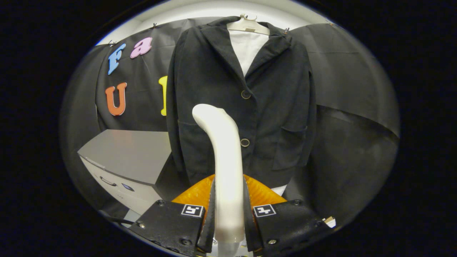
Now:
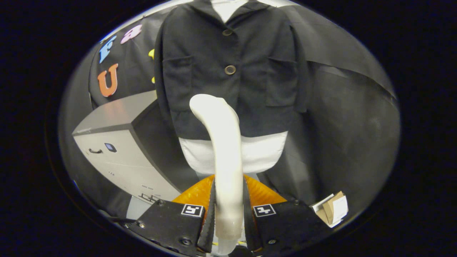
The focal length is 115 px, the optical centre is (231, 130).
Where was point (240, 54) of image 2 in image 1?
[256, 127]
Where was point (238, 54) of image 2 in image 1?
[254, 126]
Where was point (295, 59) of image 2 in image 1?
[307, 122]
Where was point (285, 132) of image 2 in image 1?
[285, 185]
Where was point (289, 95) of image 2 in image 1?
[293, 159]
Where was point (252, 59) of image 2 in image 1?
[266, 130]
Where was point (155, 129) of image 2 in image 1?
[170, 180]
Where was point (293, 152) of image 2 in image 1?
[292, 189]
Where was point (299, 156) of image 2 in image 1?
[297, 193]
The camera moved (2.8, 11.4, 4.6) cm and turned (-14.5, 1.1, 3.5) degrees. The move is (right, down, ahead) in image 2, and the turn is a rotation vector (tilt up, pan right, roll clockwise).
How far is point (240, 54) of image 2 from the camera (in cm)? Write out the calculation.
In image 1: (256, 127)
Lens distortion: too large to triangulate
Estimated depth ≈ 20.0 cm
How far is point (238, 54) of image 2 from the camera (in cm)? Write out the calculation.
In image 1: (254, 126)
Lens distortion: too large to triangulate
Estimated depth ≈ 19.6 cm
